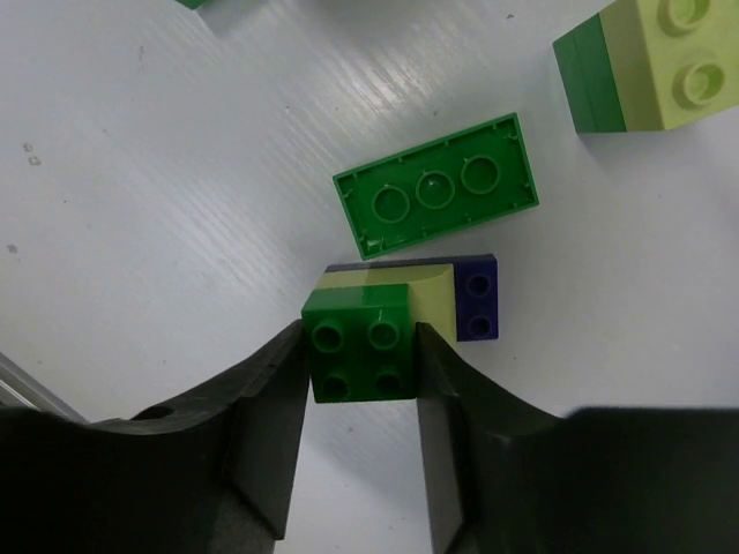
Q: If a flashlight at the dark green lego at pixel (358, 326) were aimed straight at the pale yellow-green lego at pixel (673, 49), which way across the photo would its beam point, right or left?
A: right
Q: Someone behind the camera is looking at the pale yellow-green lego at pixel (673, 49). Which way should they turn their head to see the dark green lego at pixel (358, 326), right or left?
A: left
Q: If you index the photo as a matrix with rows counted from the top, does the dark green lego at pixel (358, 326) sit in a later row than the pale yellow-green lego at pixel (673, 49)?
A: yes
